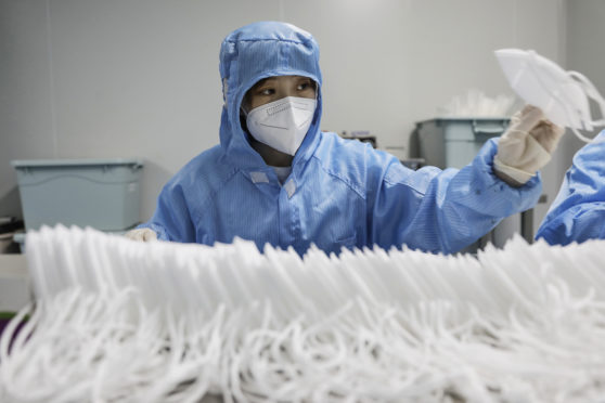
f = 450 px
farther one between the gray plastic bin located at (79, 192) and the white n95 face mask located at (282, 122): The gray plastic bin
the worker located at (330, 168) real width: 48.6 cm
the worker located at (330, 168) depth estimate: 105.4 cm
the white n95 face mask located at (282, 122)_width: 15.2 cm
